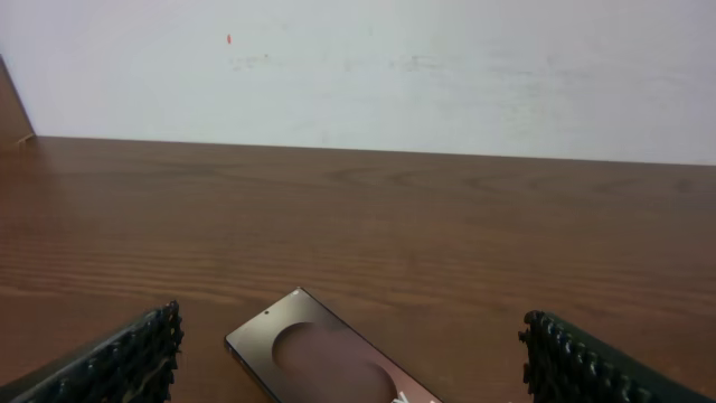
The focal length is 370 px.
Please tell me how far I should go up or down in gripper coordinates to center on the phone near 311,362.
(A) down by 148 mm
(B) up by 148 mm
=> (A) down by 148 mm
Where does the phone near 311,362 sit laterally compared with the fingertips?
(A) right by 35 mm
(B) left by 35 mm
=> (B) left by 35 mm
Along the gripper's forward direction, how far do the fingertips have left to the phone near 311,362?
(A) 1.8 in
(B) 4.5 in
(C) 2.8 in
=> (B) 4.5 in
